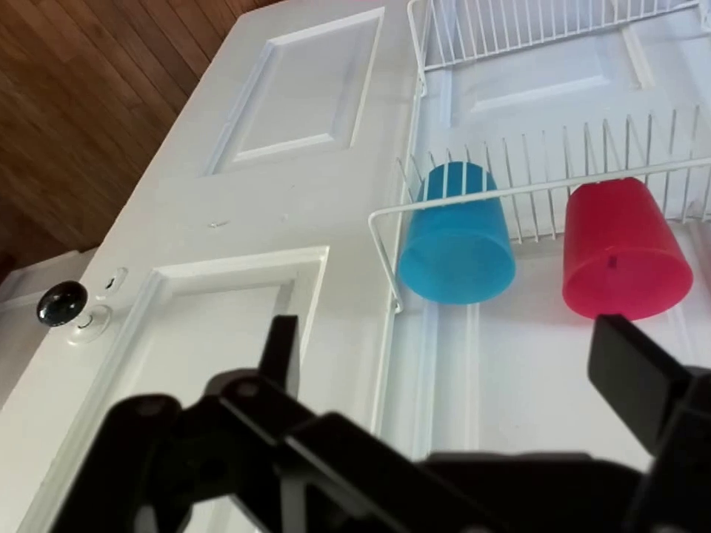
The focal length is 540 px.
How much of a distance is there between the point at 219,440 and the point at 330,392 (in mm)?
329

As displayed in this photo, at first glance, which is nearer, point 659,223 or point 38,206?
point 659,223

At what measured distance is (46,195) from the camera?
168.7cm

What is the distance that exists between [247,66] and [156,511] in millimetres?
954

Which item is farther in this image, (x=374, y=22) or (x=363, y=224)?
(x=374, y=22)

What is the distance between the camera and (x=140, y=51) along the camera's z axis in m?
1.257

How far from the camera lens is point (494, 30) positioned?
0.731 meters

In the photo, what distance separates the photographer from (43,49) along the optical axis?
1289mm

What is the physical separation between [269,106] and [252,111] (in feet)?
0.092

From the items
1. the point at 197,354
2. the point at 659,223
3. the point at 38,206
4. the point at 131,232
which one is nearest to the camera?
the point at 659,223

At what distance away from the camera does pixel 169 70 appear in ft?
4.207

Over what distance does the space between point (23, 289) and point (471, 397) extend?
1984mm

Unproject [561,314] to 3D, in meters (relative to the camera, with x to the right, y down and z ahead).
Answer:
(0.155, 0.037, 0.410)

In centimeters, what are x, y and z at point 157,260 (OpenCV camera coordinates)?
(-23.3, -0.6, 63.6)

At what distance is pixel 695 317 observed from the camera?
14.56 inches

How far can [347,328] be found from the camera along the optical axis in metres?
0.470

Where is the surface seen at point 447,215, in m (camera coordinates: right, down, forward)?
(0.060, -0.034, 0.358)

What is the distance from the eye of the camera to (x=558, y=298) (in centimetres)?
42.0

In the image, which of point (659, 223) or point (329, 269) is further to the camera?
point (329, 269)

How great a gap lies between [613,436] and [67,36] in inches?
54.84

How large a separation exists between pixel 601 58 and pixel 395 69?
0.261m

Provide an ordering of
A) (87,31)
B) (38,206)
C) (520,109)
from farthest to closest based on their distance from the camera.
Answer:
1. (38,206)
2. (87,31)
3. (520,109)

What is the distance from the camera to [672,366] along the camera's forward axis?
128mm
